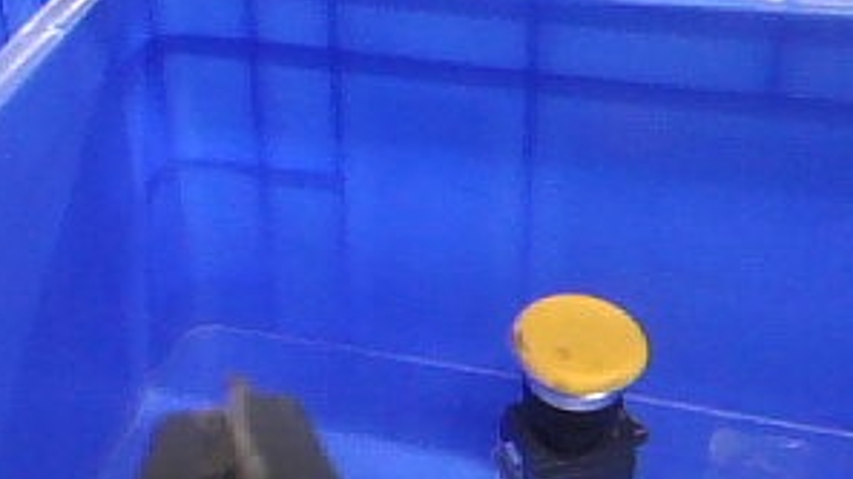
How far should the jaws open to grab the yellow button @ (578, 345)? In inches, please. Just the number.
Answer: 1.4
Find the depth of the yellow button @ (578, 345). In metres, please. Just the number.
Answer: 0.398
